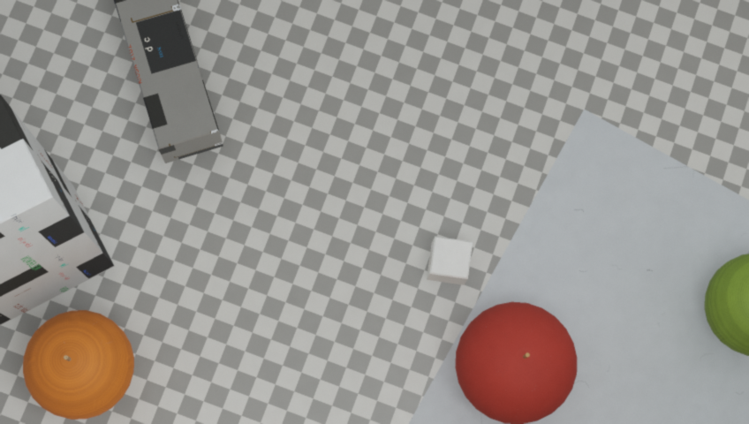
* **the spot at pixel (417, 299) range from camera:** 83.6cm
* **the block at (450, 261) range from camera:** 81.7cm
* **lens-to-spot at pixel (280, 300) distance:** 83.2cm
* **the spot at pixel (190, 134) depth:** 81.6cm
